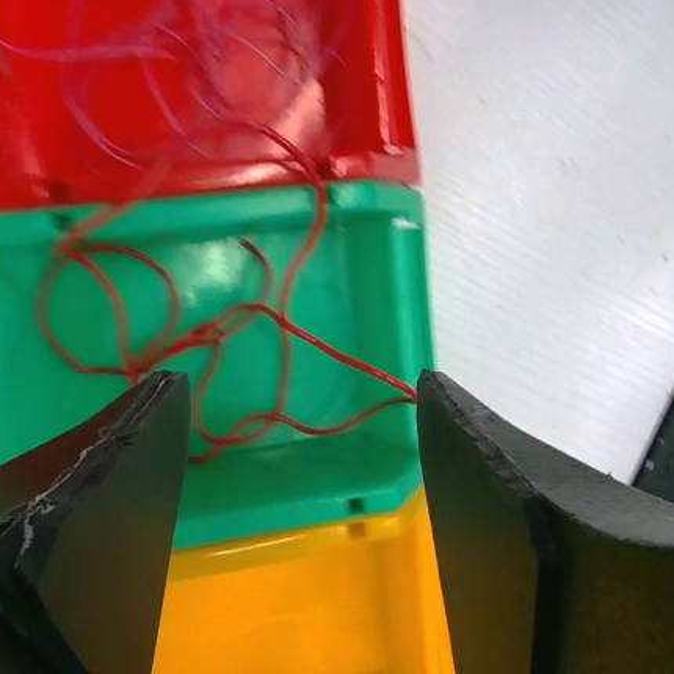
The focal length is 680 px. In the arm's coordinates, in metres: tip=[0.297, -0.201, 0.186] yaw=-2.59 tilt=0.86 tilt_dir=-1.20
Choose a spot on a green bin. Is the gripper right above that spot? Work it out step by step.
Green bin: at (400, 273)
Going straight down, the gripper lands at: (233, 332)
Gap right in the picture ≈ 0.065 m
Gap up in the picture ≈ 0.027 m
Picture right, in the arm's axes = (cos(yaw), sin(yaw)) = (cos(-2.59), sin(-2.59)) = (-0.852, -0.524)
Picture up, in the arm's axes = (-sin(yaw), cos(yaw)) = (0.524, -0.852)
Move = gap right × picture right + gap up × picture up = 0.065 × (-0.852, -0.524) + 0.027 × (0.524, -0.852) = (-0.041, -0.057) m
New position = tip + move = (0.297, -0.201) + (-0.041, -0.057) = (0.256, -0.258) m
Length of the move = √((-0.041)² + (-0.057)²) = 0.070 m
Lined up (within 0.02 m)? 0.070 ≥ 0.02, so no
